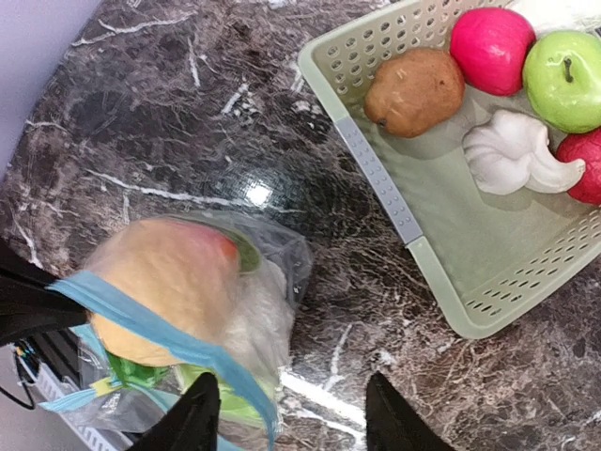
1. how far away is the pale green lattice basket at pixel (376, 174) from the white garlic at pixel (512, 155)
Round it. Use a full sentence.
Measured point to point, the white garlic at pixel (512, 155) and the pale green lattice basket at pixel (376, 174) are 12 cm apart.
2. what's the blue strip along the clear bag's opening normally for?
It's for sealing the bag shut and opening it again.
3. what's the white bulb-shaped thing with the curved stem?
It's a head of garlic, probably a fake one.
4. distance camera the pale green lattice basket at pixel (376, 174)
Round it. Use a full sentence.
From where the picture was taken, the pale green lattice basket at pixel (376, 174) is about 17 cm away.
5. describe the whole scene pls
A basket of what look like toy fruits and vegetables sits on a dark marbled surface with white veins. Near it is a clear plastic bag with a blue zip edge and more produce-like items inside. Dark gripper parts show at the edges of the view.
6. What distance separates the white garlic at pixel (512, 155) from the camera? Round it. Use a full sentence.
The white garlic at pixel (512, 155) has a depth from the camera of 20 cm.
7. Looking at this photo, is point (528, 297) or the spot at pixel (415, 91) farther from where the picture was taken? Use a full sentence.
Of point (528, 297) and the spot at pixel (415, 91), the more remote from the camera is the spot at pixel (415, 91).
